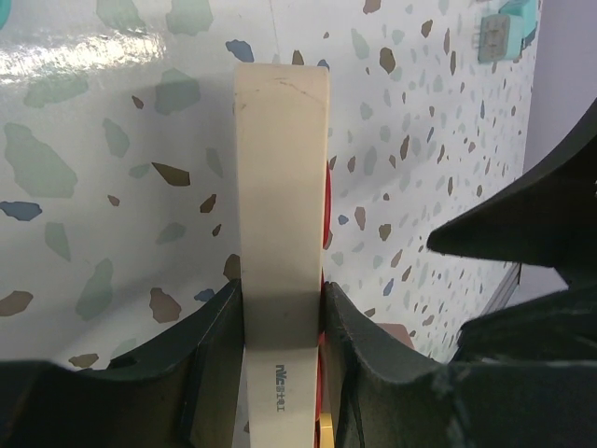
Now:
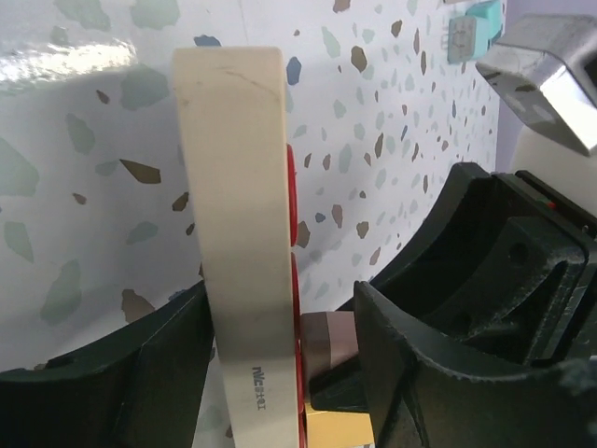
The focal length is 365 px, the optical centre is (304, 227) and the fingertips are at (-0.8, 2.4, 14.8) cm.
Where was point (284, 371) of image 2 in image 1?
[305, 369]
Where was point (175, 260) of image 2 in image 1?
[201, 261]
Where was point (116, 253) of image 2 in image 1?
[146, 253]
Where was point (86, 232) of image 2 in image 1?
[118, 233]
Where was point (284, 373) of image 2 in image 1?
[306, 372]
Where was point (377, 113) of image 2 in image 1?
[403, 115]
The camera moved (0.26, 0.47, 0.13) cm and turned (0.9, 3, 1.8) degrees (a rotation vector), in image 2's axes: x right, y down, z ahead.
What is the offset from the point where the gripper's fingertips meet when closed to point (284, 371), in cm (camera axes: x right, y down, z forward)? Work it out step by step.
In image 1: (305, 369)
Lens distortion: small
With the camera's turn undone = (305, 369) rotated by (-0.9, -3, -1.8) degrees = (290, 376)
Shift in x = 290 - 284 = 6 px, too small to triangulate
Estimated depth: about 13.7 cm
Right of the camera = (x - centre x) * depth / focal length = (284 - 304) * 13.7 / 365 = -0.8 cm
Down from the camera = (y - centre y) * depth / focal length = (371 - 227) * 13.7 / 365 = 5.4 cm
Offset = (right, down, depth) - fingertips = (-0.8, 5.4, 13.7) - (-0.8, 2.4, 14.8) = (0.0, 3.0, -1.1) cm
Between the fingers? maybe
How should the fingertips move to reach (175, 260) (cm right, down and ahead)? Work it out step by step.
In image 1: (201, 261)
Lens distortion: small, but the shift is too small to rely on once the turn is undone
Estimated depth: about 16.7 cm
Right of the camera = (x - centre x) * depth / focal length = (175 - 304) * 16.7 / 365 = -5.9 cm
Down from the camera = (y - centre y) * depth / focal length = (260 - 227) * 16.7 / 365 = 1.5 cm
Offset = (right, down, depth) - fingertips = (-5.9, 1.5, 16.7) - (-0.8, 2.4, 14.8) = (-5.1, -0.9, 1.9) cm
Between the fingers? no
